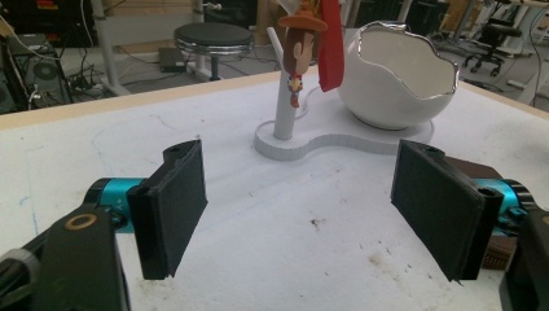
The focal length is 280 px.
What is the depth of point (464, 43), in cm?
369.6
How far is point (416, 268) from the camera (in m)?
0.20
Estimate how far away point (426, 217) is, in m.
0.09
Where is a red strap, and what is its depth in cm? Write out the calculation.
Location: (330, 44)
Opposite edges: (319, 46), (342, 46)
Span in pixels = 342 - 319 = 23 px
Physical span ~ 2.0 cm
Depth = focal length * physical span / span in pixels = 280 * 2.0 / 23 = 24.3 cm
